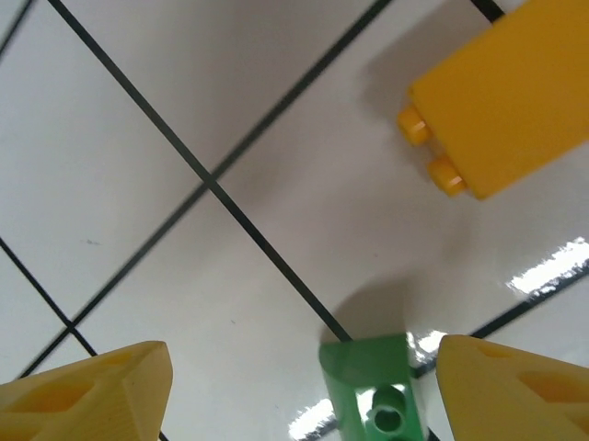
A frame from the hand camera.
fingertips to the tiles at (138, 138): 10.1 centimeters.
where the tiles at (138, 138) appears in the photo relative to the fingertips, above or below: Above.
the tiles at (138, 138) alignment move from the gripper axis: 6.2 centimeters to the left, 4.0 centimeters up.
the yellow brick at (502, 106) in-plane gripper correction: 4.3 centimeters to the right, 6.0 centimeters up.
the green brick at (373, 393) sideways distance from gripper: 2.1 centimeters to the right.
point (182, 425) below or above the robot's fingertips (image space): Below.
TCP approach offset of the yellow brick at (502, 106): 1.4 centimeters.
